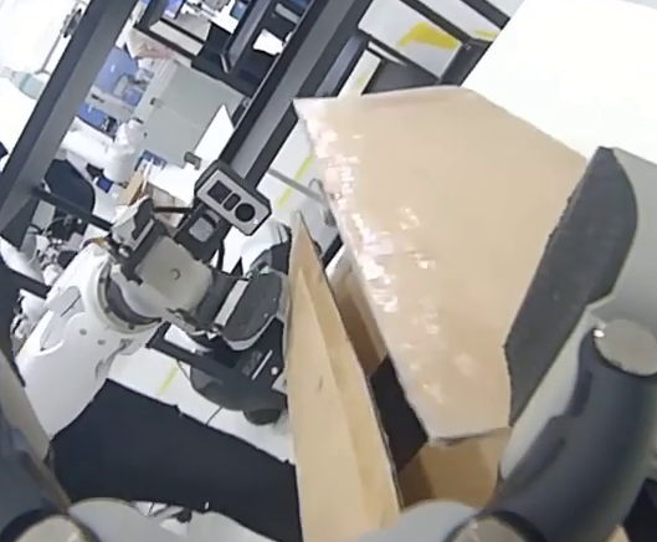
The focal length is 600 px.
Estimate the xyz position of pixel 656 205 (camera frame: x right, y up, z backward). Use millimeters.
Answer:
(47, 9, -87)

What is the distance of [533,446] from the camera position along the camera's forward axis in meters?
0.08

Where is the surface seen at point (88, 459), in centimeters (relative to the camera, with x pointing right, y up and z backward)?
(-37.0, -28.8, -100.7)

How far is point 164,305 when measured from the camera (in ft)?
1.55

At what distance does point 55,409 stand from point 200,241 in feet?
0.83

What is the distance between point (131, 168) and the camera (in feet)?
5.71

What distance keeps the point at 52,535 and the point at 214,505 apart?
1.12m

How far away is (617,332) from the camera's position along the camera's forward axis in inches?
3.14

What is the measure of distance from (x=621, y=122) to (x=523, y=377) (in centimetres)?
47.6

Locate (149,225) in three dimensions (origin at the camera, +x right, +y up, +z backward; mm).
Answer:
(-130, 29, -442)

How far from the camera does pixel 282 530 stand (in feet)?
3.80

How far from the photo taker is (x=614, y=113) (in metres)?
0.51

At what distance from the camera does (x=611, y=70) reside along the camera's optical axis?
0.53 metres

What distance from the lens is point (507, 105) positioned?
0.67 m

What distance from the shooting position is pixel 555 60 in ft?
2.02
